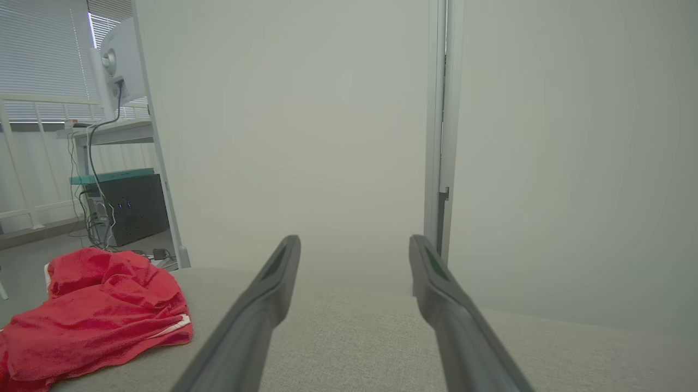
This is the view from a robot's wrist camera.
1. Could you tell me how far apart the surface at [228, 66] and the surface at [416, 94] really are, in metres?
About 0.575 m apart.
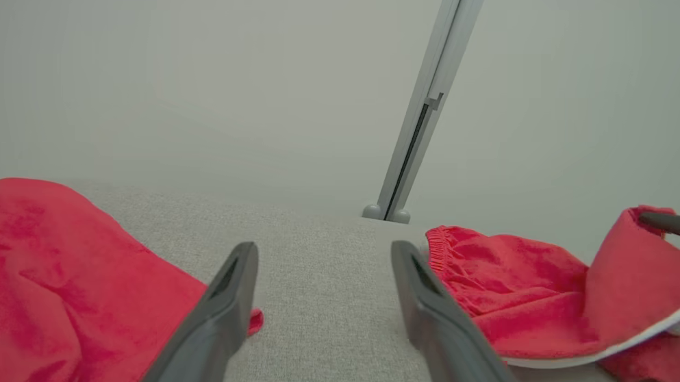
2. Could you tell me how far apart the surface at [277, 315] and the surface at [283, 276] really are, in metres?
About 0.047 m apart.
